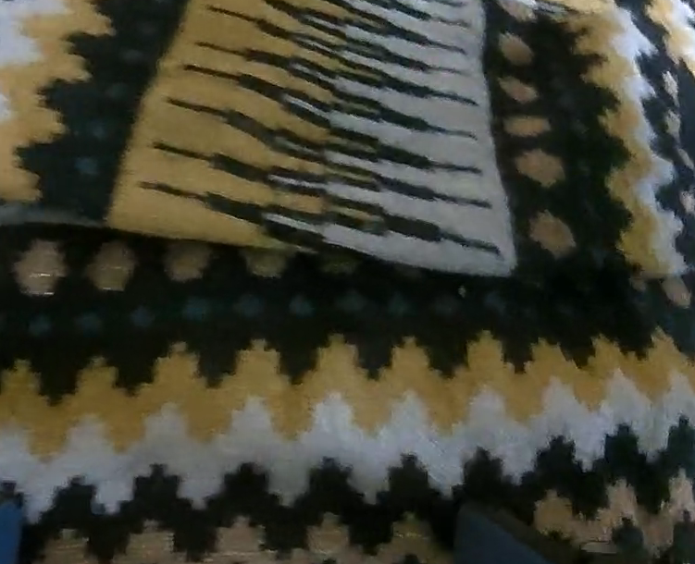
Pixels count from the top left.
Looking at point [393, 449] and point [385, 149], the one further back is point [385, 149].
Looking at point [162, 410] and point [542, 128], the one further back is point [542, 128].
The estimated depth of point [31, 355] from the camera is 12.9 cm.
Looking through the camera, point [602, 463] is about 14.7 cm away.
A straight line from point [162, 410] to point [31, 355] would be 3.0 cm long.
